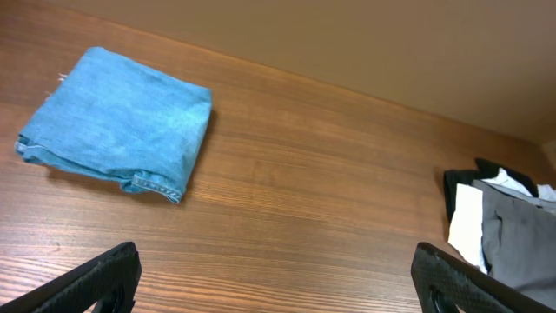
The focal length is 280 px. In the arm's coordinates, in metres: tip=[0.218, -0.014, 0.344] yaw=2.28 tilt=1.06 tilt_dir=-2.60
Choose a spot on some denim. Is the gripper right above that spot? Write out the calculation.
Denim: pixel (116, 127)
Spot straight below the gripper: below the image
Error right in the image: about -0.167 m
Error up in the image: about 0.250 m
Image right, in the arm's axes = (cos(yaw), sin(yaw)) = (cos(2.28), sin(2.28)) = (-0.651, 0.759)
Image up, in the arm's axes = (-sin(yaw), cos(yaw)) = (-0.759, -0.651)
Move = error right * image right + error up * image up = -0.167 * (-0.651, 0.759) + 0.250 * (-0.759, -0.651) = (-0.081, -0.290) m
Goal = tip + move = (0.218, -0.014) + (-0.081, -0.290) = (0.137, -0.304) m
Distance to move = sqrt((-0.081)^2 + (-0.290)^2) = 0.301 m
Lined up (within 0.02 m)? 0.301 >= 0.02, so no
